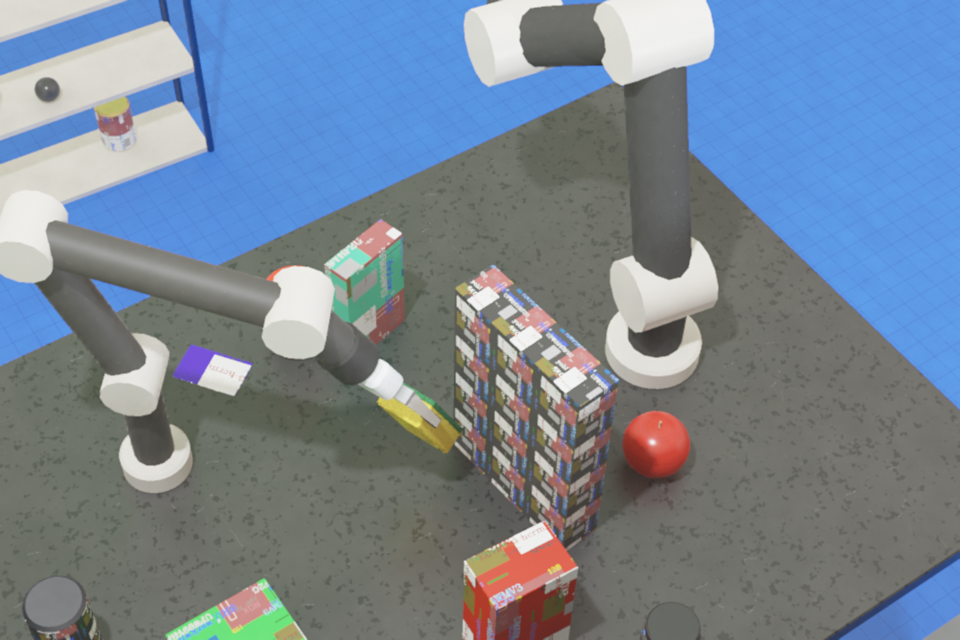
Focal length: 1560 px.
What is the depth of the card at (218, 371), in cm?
199.9
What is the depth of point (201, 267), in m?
1.544
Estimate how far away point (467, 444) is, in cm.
186.9
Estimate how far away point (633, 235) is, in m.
1.839
